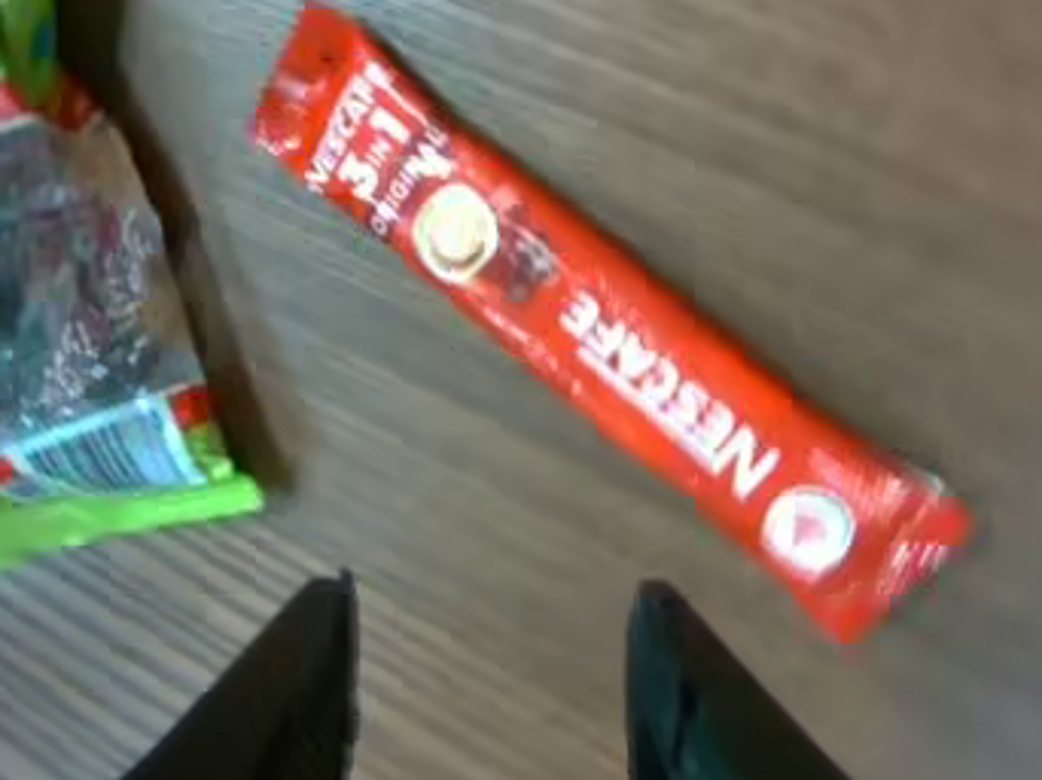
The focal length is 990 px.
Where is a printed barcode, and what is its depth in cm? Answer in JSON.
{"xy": [123, 458], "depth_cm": 20.6}
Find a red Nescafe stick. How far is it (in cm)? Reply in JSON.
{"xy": [842, 519], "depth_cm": 17.3}
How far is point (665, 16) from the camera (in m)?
0.185
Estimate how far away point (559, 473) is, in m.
0.200
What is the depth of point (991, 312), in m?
0.172
